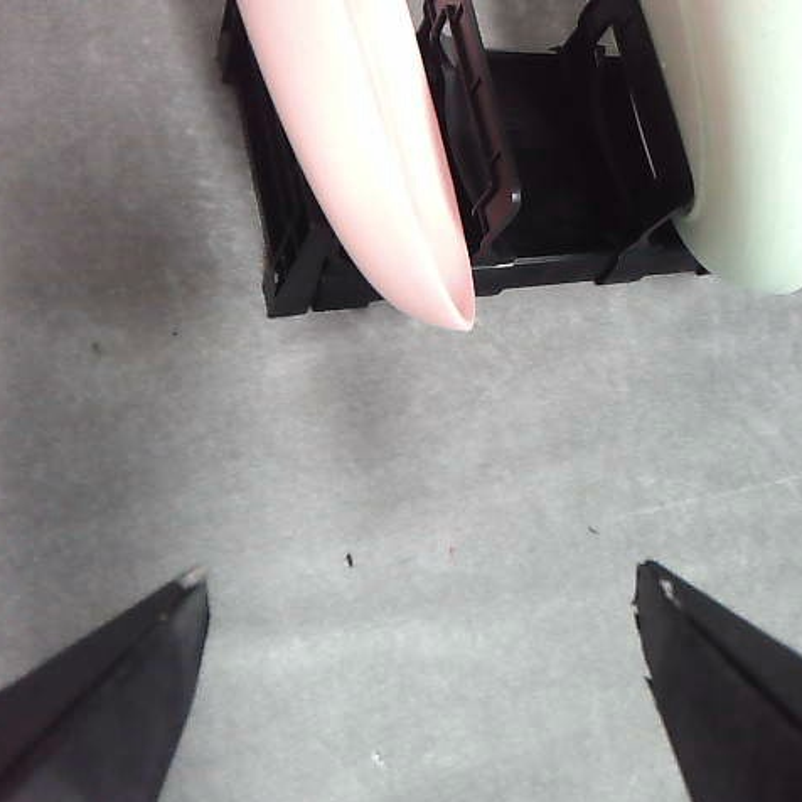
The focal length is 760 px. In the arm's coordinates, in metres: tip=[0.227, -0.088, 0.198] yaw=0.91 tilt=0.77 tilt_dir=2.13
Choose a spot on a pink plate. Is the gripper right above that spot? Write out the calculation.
Pink plate: pixel (341, 63)
Going straight down, the gripper lands at: (273, 644)
Error right in the image ≈ -0.014 m (measured parallel to the ground, though from here the point appears right of the landing spot)
Error up in the image ≈ 0.119 m
Image right, in the arm's axes = (cos(yaw), sin(yaw)) = (cos(0.91), sin(0.91)) = (0.614, 0.790)
Image up, in the arm's axes = (-sin(yaw), cos(yaw)) = (-0.790, 0.614)
Move = error right * image right + error up * image up = -0.014 * (0.614, 0.790) + 0.119 * (-0.790, 0.614) = (-0.103, 0.062) m
New position = tip + move = (0.227, -0.088) + (-0.103, 0.062) = (0.124, -0.026) m
Distance to move = sqrt((-0.103)^2 + 0.062^2) = 0.120 m
Lined up (within 0.02 m)? 0.120 >= 0.02, so no
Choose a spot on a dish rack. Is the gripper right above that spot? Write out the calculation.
Dish rack: pixel (563, 135)
Going straight down, the gripper lands at: (273, 644)
Error right in the image ≈ 0.119 m
Error up in the image ≈ 0.234 m
Image right, in the arm's axes = (cos(yaw), sin(yaw)) = (cos(0.91), sin(0.91)) = (0.614, 0.790)
Image up, in the arm's axes = (-sin(yaw), cos(yaw)) = (-0.790, 0.614)
Move = error right * image right + error up * image up = 0.119 * (0.614, 0.790) + 0.234 * (-0.790, 0.614) = (-0.112, 0.238) m
New position = tip + move = (0.227, -0.088) + (-0.112, 0.238) = (0.115, 0.150) m
Distance to move = sqrt((-0.112)^2 + 0.238^2) = 0.263 m
Lined up (within 0.02 m)? 0.263 >= 0.02, so no
